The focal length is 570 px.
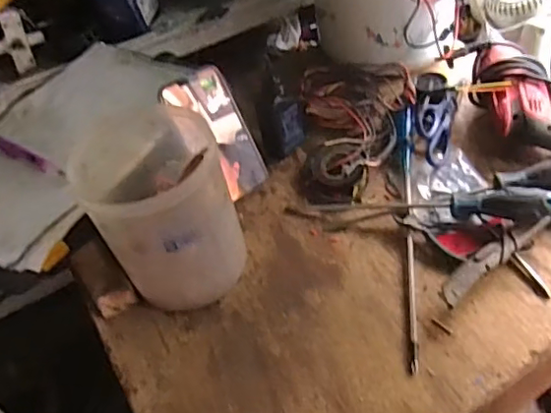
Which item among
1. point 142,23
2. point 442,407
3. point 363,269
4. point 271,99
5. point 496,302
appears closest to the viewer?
point 442,407

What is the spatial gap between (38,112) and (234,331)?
0.399m

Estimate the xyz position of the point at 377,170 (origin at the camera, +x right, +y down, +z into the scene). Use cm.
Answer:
(13.2, -4.6, 71.8)

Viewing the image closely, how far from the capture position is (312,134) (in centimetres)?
79.0

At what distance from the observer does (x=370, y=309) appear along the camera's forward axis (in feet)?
1.934

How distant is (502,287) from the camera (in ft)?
1.881

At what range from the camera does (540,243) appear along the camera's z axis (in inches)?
23.53

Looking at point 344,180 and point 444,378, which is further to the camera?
point 344,180

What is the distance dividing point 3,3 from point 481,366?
73.4 centimetres

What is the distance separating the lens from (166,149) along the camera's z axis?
65.5 centimetres

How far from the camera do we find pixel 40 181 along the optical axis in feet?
2.232

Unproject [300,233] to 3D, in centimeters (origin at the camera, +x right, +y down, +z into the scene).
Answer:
(3.1, 3.2, 67.6)

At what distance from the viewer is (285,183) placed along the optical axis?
0.733m

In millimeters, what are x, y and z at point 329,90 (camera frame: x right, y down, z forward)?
(81, -170, 829)

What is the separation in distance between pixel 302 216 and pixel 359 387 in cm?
22.6

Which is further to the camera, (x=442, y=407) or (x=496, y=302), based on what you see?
(x=496, y=302)

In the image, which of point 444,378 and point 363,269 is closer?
point 444,378

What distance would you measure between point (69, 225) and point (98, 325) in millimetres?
112

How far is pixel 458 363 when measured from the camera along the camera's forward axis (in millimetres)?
532

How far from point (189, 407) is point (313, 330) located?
0.449 ft

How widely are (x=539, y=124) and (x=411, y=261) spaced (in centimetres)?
23.4

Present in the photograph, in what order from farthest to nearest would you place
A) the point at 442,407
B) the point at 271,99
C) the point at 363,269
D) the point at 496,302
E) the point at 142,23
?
the point at 142,23 → the point at 271,99 → the point at 363,269 → the point at 496,302 → the point at 442,407

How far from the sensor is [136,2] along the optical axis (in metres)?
0.832
